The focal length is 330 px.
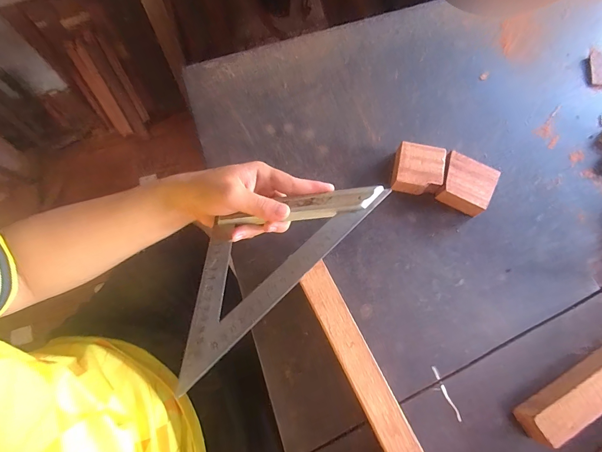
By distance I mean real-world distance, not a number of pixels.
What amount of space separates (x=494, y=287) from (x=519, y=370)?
0.295ft

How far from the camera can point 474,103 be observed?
45.0cm

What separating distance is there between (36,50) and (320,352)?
1.49 m

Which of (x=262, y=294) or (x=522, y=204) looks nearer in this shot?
(x=262, y=294)

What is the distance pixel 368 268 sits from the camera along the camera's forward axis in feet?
1.28

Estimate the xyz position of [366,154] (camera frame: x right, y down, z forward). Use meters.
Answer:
(0.087, -0.095, 0.437)

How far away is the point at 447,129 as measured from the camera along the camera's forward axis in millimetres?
440

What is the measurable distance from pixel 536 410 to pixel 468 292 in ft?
0.41

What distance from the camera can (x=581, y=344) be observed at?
1.204ft

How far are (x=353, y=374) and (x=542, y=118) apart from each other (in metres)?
0.42

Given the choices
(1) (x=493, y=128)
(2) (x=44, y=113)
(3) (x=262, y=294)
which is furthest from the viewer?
(2) (x=44, y=113)

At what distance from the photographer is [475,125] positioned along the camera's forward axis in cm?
44.0

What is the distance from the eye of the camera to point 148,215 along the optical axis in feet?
1.21

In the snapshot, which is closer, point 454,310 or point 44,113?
point 454,310

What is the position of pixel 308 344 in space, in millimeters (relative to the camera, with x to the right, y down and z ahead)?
(8, 132, 364)

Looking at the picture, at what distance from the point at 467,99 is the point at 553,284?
0.852ft

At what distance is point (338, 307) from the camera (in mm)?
349

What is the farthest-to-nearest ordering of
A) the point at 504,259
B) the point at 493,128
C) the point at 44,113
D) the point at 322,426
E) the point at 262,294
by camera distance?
the point at 44,113 → the point at 493,128 → the point at 504,259 → the point at 322,426 → the point at 262,294

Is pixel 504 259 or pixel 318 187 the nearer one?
pixel 318 187

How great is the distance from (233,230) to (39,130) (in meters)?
1.44

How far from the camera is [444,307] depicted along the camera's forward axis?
37.3 centimetres

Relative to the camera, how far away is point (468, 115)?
444 millimetres

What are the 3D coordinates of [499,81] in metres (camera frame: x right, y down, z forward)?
(0.279, -0.204, 0.461)
